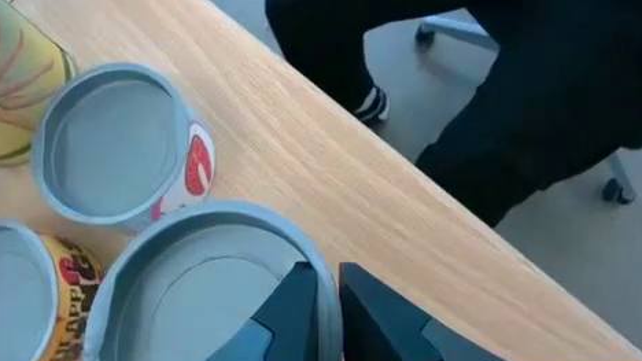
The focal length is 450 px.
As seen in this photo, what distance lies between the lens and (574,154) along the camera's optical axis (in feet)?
1.718

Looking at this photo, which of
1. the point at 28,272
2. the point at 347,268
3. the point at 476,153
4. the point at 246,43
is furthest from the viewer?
the point at 476,153

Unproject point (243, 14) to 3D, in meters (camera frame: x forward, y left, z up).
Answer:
(1.269, 0.221, 0.468)

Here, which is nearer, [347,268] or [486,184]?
[347,268]

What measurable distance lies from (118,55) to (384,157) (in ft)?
0.434

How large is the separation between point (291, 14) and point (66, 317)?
0.634 m

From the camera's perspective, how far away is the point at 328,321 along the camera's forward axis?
3.54 inches

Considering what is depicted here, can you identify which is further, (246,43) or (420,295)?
(246,43)

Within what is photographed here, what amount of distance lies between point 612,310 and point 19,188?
1.086 meters

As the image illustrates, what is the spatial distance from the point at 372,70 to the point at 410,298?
3.435 feet

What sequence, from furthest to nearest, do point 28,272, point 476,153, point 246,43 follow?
point 476,153, point 246,43, point 28,272

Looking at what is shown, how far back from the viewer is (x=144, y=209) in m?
0.154

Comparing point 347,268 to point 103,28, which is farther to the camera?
point 103,28

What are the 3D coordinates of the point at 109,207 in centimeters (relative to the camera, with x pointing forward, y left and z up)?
(16.2, 8.0, -1.0)

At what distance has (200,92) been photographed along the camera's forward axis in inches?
7.71

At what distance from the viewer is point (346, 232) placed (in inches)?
6.83

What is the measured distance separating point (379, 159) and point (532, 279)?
0.071m

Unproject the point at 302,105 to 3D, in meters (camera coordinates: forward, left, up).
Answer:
(0.190, 0.008, 0.032)

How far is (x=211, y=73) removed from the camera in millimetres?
198

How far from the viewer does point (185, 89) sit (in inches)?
7.75

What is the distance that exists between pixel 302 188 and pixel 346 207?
0.019m

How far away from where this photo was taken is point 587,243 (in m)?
1.001

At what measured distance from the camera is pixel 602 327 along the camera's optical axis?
0.524ft
